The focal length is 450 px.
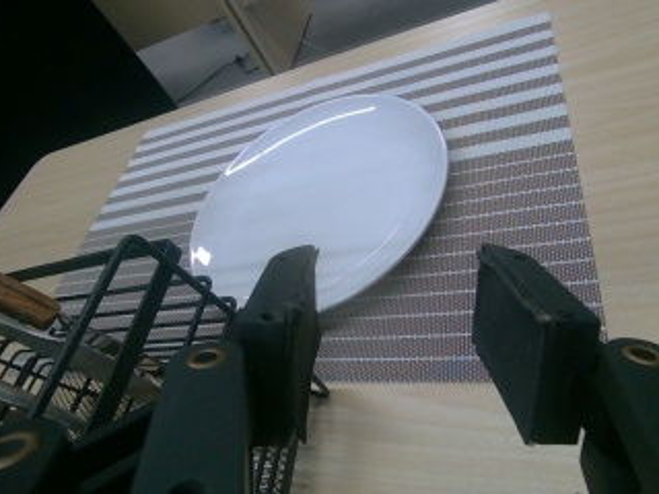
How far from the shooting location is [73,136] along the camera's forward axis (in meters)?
1.402

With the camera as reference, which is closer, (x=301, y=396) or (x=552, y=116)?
(x=301, y=396)

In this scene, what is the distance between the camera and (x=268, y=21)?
1.782m

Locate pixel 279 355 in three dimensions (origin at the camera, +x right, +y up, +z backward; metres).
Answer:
(-0.008, -0.017, -0.073)

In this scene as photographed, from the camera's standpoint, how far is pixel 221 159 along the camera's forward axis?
0.437 metres

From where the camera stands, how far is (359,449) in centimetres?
21.9

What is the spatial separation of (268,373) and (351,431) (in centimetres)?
17.0

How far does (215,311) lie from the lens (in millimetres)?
318

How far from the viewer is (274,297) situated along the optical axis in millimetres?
80

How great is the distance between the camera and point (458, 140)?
30.9cm

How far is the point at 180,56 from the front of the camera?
2542mm

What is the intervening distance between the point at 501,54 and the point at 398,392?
10.71 inches

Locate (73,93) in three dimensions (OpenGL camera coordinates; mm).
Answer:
(-771, 464, -1390)

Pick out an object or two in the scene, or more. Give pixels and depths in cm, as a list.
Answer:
- white plate (332, 190): 33.0 cm
- placemat (526, 206): 25.4 cm

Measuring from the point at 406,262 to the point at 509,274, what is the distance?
0.186 metres

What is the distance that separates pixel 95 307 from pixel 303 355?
74mm

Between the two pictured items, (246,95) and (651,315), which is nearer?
(651,315)

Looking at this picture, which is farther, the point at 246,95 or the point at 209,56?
the point at 209,56
